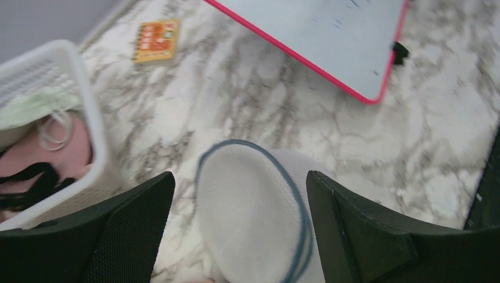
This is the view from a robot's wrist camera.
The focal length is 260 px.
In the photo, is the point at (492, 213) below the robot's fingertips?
yes
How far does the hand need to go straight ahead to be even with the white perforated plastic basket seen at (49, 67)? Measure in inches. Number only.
10.7
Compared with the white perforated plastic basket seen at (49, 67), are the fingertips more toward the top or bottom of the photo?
bottom
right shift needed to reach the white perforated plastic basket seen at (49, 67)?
no
